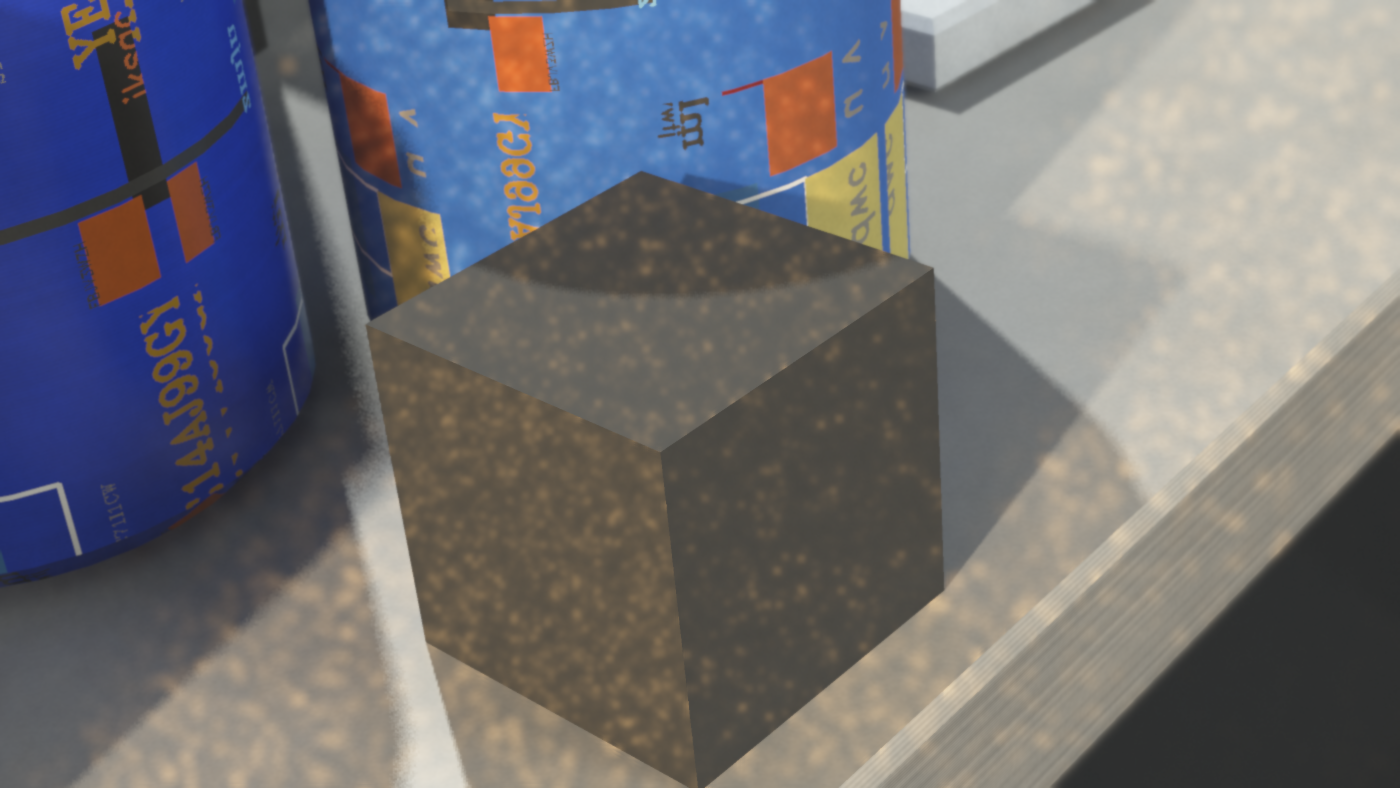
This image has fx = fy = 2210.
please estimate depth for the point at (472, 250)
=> 29 cm
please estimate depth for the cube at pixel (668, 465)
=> 22 cm
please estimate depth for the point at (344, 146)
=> 30 cm
